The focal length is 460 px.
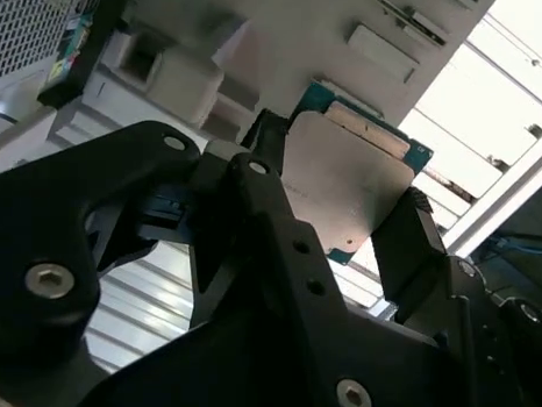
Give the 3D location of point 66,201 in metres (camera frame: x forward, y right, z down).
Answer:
(0.080, -0.034, 0.000)

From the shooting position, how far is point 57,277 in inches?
2.65

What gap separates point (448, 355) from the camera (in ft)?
0.291

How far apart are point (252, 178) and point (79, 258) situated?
46 millimetres

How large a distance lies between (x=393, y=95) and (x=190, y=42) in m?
0.160

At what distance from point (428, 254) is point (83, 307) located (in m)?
0.093

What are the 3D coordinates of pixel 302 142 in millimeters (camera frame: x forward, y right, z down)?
(141, 10, -19)

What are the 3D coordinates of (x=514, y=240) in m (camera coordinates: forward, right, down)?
(1.281, 0.707, 0.107)

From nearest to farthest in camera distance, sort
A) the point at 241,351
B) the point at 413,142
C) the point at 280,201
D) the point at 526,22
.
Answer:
the point at 241,351 → the point at 280,201 → the point at 413,142 → the point at 526,22

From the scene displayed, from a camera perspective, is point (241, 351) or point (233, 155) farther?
point (233, 155)

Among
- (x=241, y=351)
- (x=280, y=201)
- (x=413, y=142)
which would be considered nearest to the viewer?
(x=241, y=351)

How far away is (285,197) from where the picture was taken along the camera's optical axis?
10.6 centimetres

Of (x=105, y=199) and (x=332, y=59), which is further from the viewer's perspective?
(x=332, y=59)

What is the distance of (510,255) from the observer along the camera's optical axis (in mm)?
1330

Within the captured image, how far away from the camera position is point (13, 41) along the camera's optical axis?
0.251 meters

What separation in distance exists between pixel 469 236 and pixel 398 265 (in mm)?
319

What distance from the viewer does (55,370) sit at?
0.064 meters

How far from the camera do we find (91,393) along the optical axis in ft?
0.201

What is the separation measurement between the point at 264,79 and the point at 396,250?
0.246m

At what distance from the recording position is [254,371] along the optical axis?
2.80 inches

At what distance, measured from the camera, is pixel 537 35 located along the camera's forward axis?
32.7 centimetres

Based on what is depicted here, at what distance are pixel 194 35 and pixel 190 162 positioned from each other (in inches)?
10.54

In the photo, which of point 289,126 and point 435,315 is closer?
point 435,315
